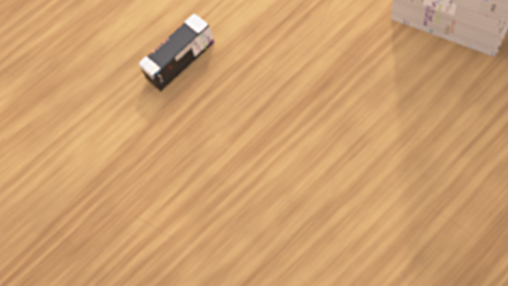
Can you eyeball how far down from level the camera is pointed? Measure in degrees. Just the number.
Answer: 65
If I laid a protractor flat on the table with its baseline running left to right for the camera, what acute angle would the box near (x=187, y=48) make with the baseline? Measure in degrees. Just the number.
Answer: 46
